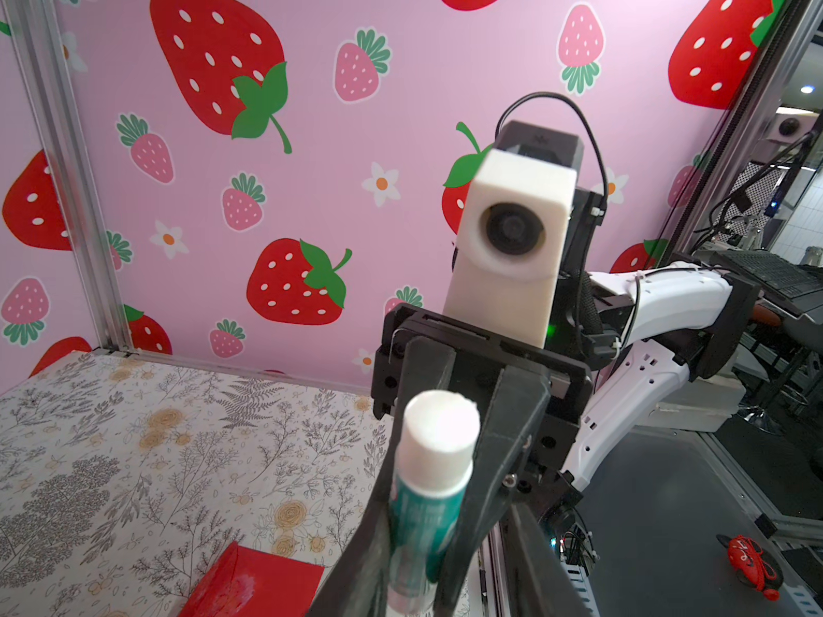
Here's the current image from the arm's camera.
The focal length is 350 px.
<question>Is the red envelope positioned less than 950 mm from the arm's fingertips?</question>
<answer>Yep</answer>
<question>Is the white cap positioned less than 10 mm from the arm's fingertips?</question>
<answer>Nope</answer>
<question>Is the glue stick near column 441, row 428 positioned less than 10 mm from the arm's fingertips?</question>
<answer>Nope</answer>
